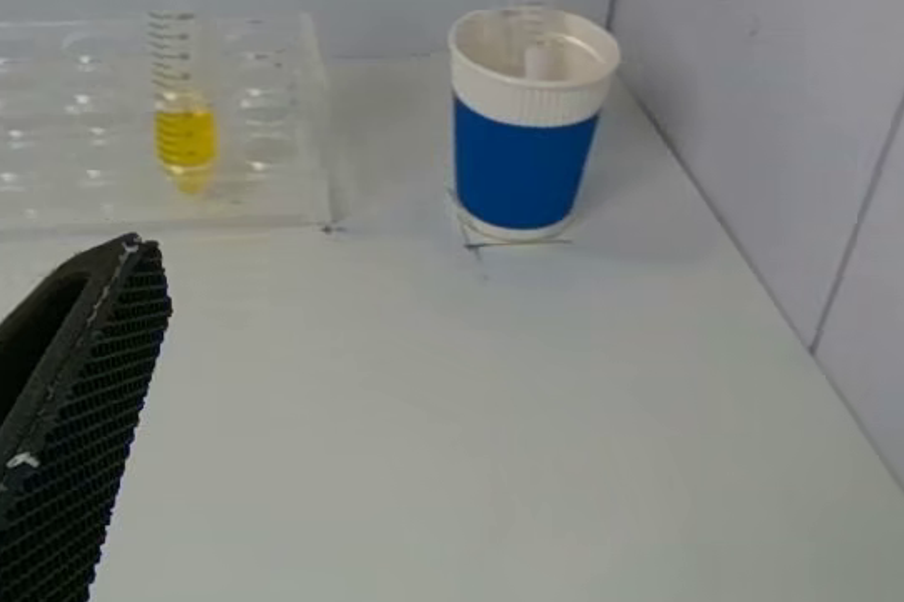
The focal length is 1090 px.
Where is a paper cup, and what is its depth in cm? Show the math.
Location: (524, 117)
Edge pixels: (532, 8), (540, 238)
Apparent size = sqrt((540 - 532)^2 + (238 - 8)^2) = 230 px
True size ≈ 10.7 cm
Distance from the camera = focal length * true size / apparent size = 1090 * 10.7 / 230 = 50.7 cm
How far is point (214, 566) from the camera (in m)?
0.361
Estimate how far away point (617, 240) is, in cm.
52.8
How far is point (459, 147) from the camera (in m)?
0.502
